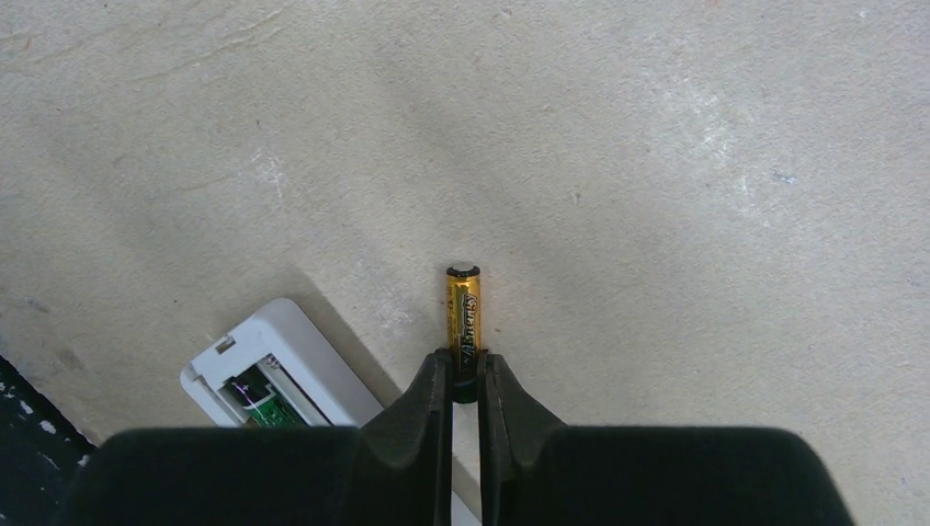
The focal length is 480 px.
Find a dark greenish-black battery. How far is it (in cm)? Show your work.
Pixel: (269, 410)
Endpoints: (251, 416), (277, 393)
Span in the image = sqrt((277 - 251)^2 + (416 - 393)^2) = 35 px
Real span ≈ 1.0 cm
Distance = focal length * real span / span in the image = 480 * 1.0 / 35 = 13.7 cm
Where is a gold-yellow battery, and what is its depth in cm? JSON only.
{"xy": [463, 274], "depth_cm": 13.9}
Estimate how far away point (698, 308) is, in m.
0.148
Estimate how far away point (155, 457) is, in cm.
3.2
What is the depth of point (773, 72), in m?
0.131
